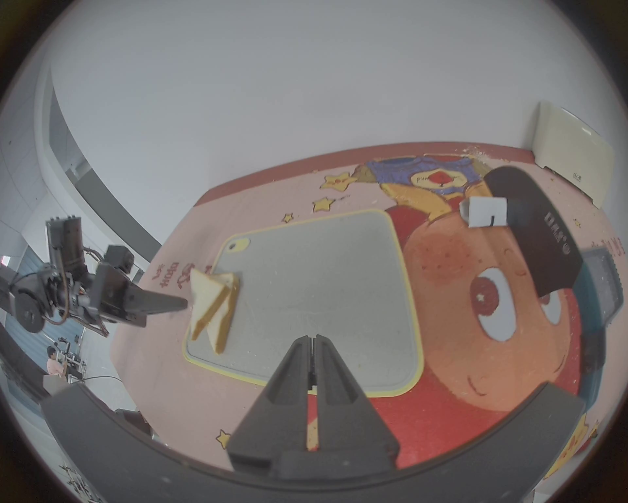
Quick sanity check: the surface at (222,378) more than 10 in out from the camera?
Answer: no
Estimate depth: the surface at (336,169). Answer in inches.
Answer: 12.8 in
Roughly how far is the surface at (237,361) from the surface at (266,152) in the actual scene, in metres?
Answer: 0.478 m
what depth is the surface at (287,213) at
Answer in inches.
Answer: 10.9 in
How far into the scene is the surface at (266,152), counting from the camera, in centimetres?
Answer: 42.0 cm
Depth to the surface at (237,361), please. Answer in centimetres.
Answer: 14.2 cm
